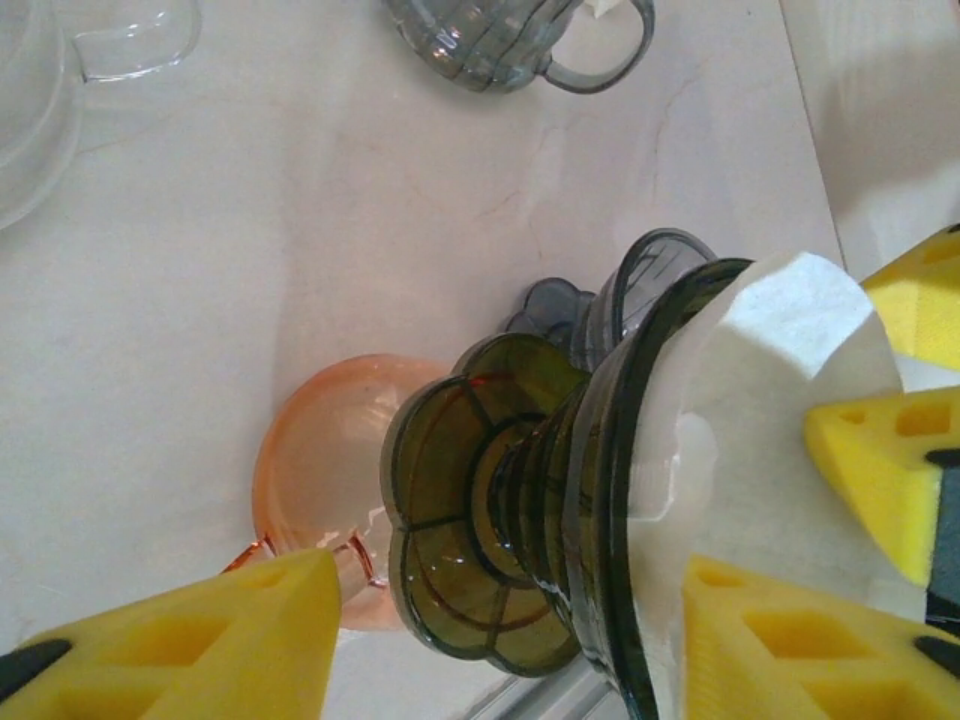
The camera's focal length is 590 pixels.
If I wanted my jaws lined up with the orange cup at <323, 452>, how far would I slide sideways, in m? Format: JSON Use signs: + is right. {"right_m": -0.063}
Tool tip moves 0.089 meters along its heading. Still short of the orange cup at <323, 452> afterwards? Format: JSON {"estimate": true}
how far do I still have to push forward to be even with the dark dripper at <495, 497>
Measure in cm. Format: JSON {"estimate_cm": 5.7}
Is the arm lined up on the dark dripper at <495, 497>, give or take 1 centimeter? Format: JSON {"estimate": false}
